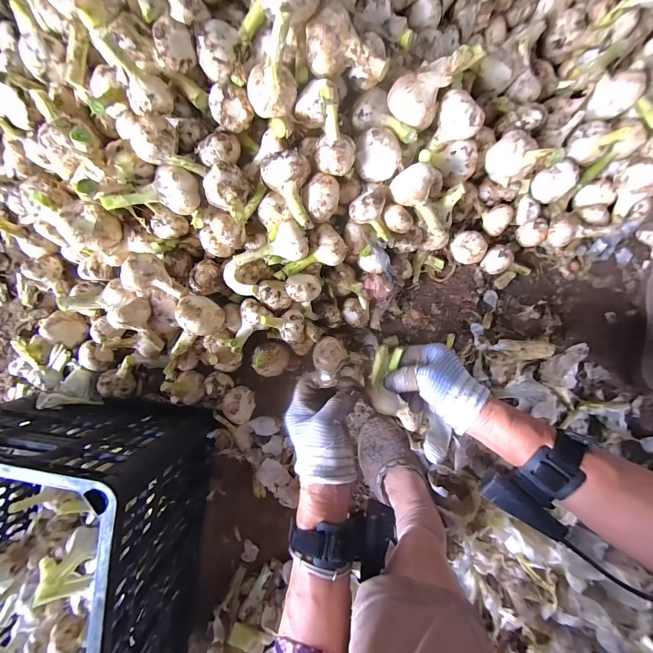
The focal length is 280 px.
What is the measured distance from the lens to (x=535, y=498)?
0.270 metres

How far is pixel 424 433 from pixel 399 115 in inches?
17.97

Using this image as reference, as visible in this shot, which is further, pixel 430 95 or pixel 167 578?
pixel 167 578

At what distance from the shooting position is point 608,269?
18.62 inches

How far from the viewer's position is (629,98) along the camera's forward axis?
15.23 inches

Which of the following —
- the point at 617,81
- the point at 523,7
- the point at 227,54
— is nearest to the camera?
the point at 227,54

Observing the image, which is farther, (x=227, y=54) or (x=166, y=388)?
(x=166, y=388)

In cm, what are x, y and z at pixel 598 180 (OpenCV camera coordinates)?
(42.4, -22.8, 44.2)

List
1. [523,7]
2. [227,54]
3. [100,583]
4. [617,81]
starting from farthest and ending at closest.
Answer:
1. [523,7]
2. [617,81]
3. [227,54]
4. [100,583]

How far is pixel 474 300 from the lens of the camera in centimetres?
48.4

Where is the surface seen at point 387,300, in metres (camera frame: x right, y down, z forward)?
(0.098, -0.042, 0.458)

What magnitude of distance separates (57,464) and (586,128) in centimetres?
77.3

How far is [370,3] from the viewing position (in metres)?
0.336

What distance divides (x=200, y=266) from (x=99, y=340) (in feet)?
0.726

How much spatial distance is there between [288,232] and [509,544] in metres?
0.532

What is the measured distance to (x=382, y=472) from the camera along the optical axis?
0.443 meters

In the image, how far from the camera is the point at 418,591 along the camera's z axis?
23.6 centimetres

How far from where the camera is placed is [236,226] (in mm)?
390

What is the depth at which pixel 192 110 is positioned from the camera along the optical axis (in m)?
0.374

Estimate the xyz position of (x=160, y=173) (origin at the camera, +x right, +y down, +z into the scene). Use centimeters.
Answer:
(-21.0, -19.4, 35.8)

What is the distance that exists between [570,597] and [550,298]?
0.431 metres

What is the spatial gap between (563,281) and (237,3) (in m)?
0.616

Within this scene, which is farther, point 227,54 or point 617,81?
point 617,81
